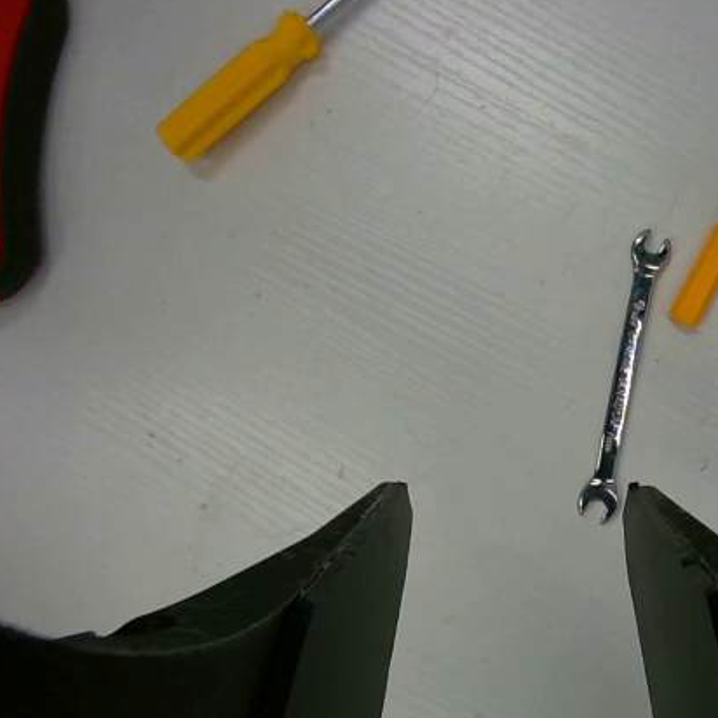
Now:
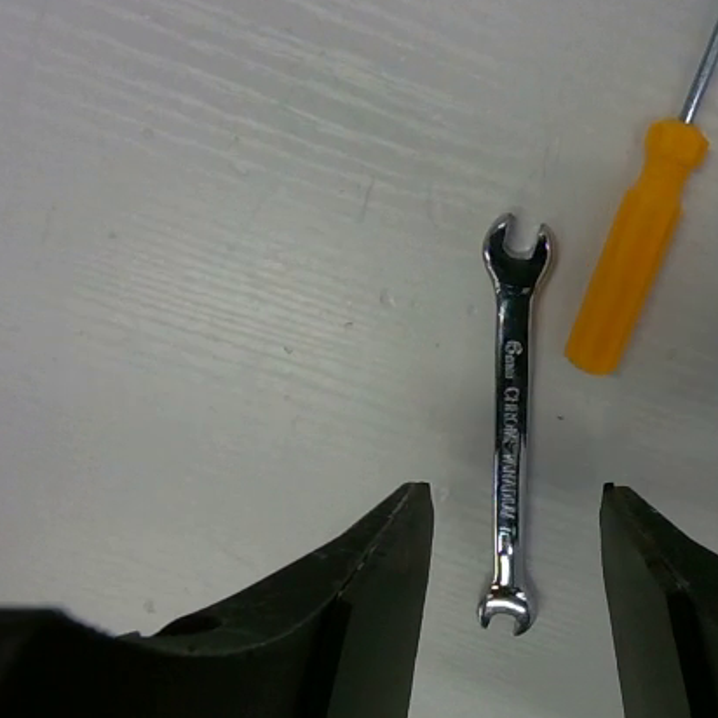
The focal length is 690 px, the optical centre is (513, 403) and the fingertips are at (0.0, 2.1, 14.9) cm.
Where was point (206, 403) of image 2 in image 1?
[437, 326]
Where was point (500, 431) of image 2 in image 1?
[620, 361]
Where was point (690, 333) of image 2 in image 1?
out of view
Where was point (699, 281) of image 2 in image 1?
out of view
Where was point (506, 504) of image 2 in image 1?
[614, 415]
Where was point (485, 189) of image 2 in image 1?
[637, 214]
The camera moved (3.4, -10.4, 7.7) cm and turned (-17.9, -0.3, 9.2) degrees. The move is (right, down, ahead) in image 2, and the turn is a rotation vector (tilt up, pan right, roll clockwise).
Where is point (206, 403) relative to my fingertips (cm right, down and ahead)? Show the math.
Match in image 1: (437, 326)
Lens distortion: small
Without the rotation = (437, 326) rotated by (17.9, 0.3, -9.2) degrees = (404, 108)
Parallax in y = 108 - 403 = -295 px
Pixels from centre = 108 - 403 = -295 px
Depth = (focal length * move down - pixels from centre * move ahead) / parallax = (690 * (-10.4) - (-295) * 7.7) / (-295) = (-7176 - (-2271.5)) / (-295) = -4904.5 / (-295) = 16.6 cm
Right of the camera = (x - centre x) * depth / focal length = (206 - 513) * 16.6 / 690 = -7.4 cm
Down from the camera = (y - centre y) * depth / focal length = (403 - 403) * 16.6 / 690 = 0.0 cm
From the fingertips = (right, down, depth) - fingertips = (-7.4, 0.0, 16.6) - (0.0, 2.1, 14.9) = (-7.4, -2.1, 1.7) cm
Between the fingers? no
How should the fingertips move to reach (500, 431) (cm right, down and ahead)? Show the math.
Match in image 1: (620, 361)
Lens distortion: small
Without the rotation = (620, 361) rotated by (17.9, 0.3, -9.2) degrees = (605, 115)
Parallax in y = 115 - 431 = -316 px
Pixels from centre = 115 - 403 = -288 px
Depth = (focal length * move down - pixels from centre * move ahead) / parallax = (690 * (-10.4) - (-288) * 7.7) / (-316) = (-7176 - (-2217.6)) / (-316) = -4958.4 / (-316) = 15.7 cm
Right of the camera = (x - centre x) * depth / focal length = (500 - 513) * 15.7 / 690 = -0.3 cm
Down from the camera = (y - centre y) * depth / focal length = (431 - 403) * 15.7 / 690 = 0.6 cm
From the fingertips = (right, down, depth) - fingertips = (-0.3, 0.6, 15.7) - (0.0, 2.1, 14.9) = (-0.3, -1.5, 0.8) cm
Between the fingers? no
